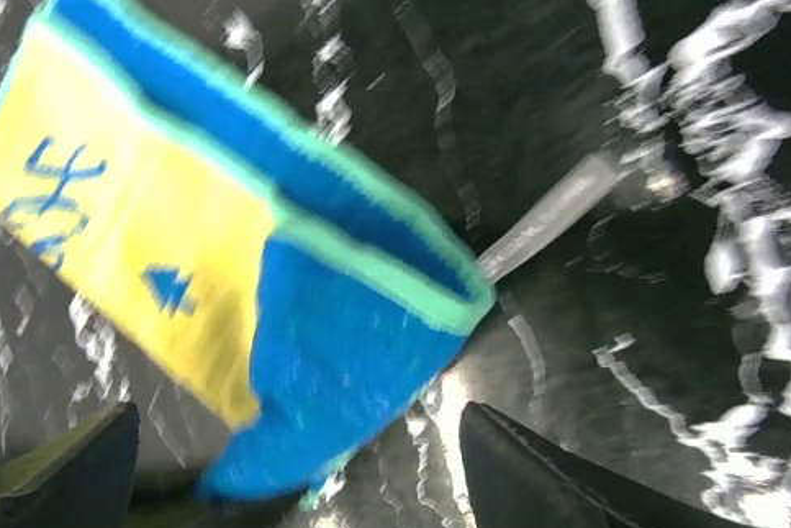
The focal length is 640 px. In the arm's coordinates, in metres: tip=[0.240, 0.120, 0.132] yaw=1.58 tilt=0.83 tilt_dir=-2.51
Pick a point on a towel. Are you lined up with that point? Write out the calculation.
Towel: at (182, 246)
Going straight down, the gripper lands at: (425, 348)
Offset right in the picture ≈ -0.135 m
Offset up in the picture ≈ 0.025 m
Picture right, in the arm's axes = (cos(yaw), sin(yaw)) = (cos(1.58), sin(1.58)) = (-0.009, 1.000)
Picture up, in the arm's axes = (-sin(yaw), cos(yaw)) = (-1.000, -0.009)
Move = offset right × picture right + offset up × picture up = -0.135 × (-0.009, 1.000) + 0.025 × (-1.000, -0.009) = (-0.024, -0.135) m
New position = tip + move = (0.240, 0.120) + (-0.024, -0.135) = (0.216, -0.015) m
Distance to move = √((-0.024)² + (-0.135)²) = 0.137 m
Lined up (within 0.02 m)? 0.137 ≥ 0.02, so no
